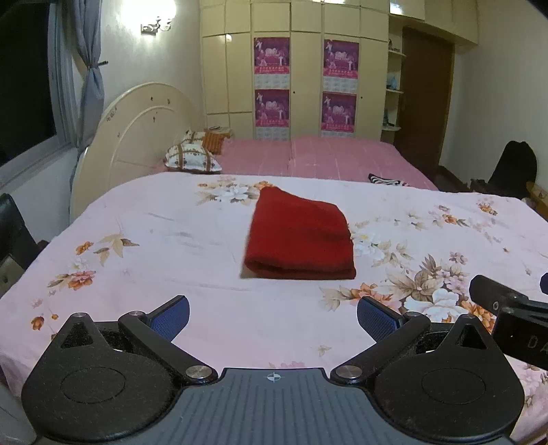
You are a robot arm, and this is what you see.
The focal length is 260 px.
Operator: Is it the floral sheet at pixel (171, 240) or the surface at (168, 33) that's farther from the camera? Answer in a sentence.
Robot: Between the floral sheet at pixel (171, 240) and the surface at (168, 33), the object deeper in the scene is the surface at (168, 33).
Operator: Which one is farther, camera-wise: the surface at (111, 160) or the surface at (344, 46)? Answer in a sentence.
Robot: Between the surface at (111, 160) and the surface at (344, 46), the one lying at greater depth is the surface at (344, 46).
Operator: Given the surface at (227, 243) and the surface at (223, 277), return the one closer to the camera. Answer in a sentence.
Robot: Between the surface at (227, 243) and the surface at (223, 277), the lens is nearest to the surface at (223, 277).
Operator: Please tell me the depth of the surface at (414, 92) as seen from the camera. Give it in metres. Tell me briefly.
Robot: The surface at (414, 92) sits 2.67 m from the camera.
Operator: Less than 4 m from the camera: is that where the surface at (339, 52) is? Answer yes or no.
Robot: Yes
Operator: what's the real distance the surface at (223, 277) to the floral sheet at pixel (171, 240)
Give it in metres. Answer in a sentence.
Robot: Going straight from the surface at (223, 277) to the floral sheet at pixel (171, 240) covers 0.18 m.
